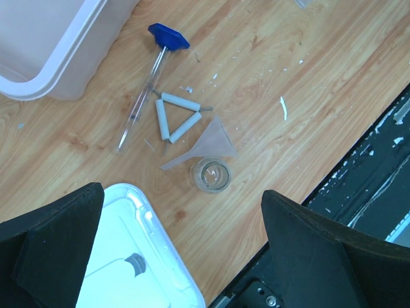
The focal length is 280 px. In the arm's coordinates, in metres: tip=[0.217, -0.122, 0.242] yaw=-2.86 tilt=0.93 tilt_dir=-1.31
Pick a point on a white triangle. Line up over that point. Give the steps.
White triangle: at (178, 115)
Spot straight below the gripper: (176, 179)
Offset right in the picture: about -0.001 m
Offset up in the picture: about 0.088 m
Picture right, in the arm's axes = (cos(yaw), sin(yaw)) = (cos(-2.86), sin(-2.86)) = (-0.961, -0.278)
Picture up, in the arm's axes = (-sin(yaw), cos(yaw)) = (0.278, -0.961)
Move = offset right * picture right + offset up * picture up = -0.001 * (-0.961, -0.278) + 0.088 * (0.278, -0.961) = (0.025, -0.084) m
Target = tip + move = (0.217, -0.122) + (0.025, -0.084) = (0.242, -0.206) m
Length of the move = sqrt(0.025^2 + (-0.084)^2) = 0.088 m
Lined up already (within 0.02 m)? 0.088 >= 0.02, so no
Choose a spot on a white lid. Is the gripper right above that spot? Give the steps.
White lid: at (130, 256)
Spot straight below the gripper: (176, 179)
Offset right in the picture: about -0.060 m
Offset up in the picture: about -0.103 m
Picture right, in the arm's axes = (cos(yaw), sin(yaw)) = (cos(-2.86), sin(-2.86)) = (-0.961, -0.278)
Picture up, in the arm's axes = (-sin(yaw), cos(yaw)) = (0.278, -0.961)
Move = offset right * picture right + offset up * picture up = -0.060 * (-0.961, -0.278) + (-0.103) * (0.278, -0.961) = (0.029, 0.116) m
Target = tip + move = (0.217, -0.122) + (0.029, 0.116) = (0.246, -0.006) m
Length of the move = sqrt(0.029^2 + 0.116^2) = 0.120 m
Lined up (within 0.02 m)? 0.120 >= 0.02, so no
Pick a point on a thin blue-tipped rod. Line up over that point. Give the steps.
Thin blue-tipped rod: at (146, 96)
Spot straight below the gripper: (176, 179)
Offset right in the picture: about -0.044 m
Offset up in the picture: about 0.113 m
Picture right, in the arm's axes = (cos(yaw), sin(yaw)) = (cos(-2.86), sin(-2.86)) = (-0.961, -0.278)
Picture up, in the arm's axes = (-sin(yaw), cos(yaw)) = (0.278, -0.961)
Move = offset right * picture right + offset up * picture up = -0.044 * (-0.961, -0.278) + 0.113 * (0.278, -0.961) = (0.074, -0.096) m
Target = tip + move = (0.217, -0.122) + (0.074, -0.096) = (0.291, -0.218) m
Length of the move = sqrt(0.074^2 + (-0.096)^2) = 0.121 m
Lined up already (within 0.02 m)? 0.121 >= 0.02, so no
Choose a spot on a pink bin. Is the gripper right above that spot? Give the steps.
Pink bin: at (52, 70)
Spot straight below the gripper: (176, 179)
Offset right in the picture: about -0.108 m
Offset up in the picture: about 0.093 m
Picture right, in the arm's axes = (cos(yaw), sin(yaw)) = (cos(-2.86), sin(-2.86)) = (-0.961, -0.278)
Picture up, in the arm's axes = (-sin(yaw), cos(yaw)) = (0.278, -0.961)
Move = offset right * picture right + offset up * picture up = -0.108 * (-0.961, -0.278) + 0.093 * (0.278, -0.961) = (0.130, -0.059) m
Target = tip + move = (0.217, -0.122) + (0.130, -0.059) = (0.347, -0.181) m
Length of the move = sqrt(0.130^2 + (-0.059)^2) = 0.143 m
Lined up (within 0.02 m)? 0.143 >= 0.02, so no
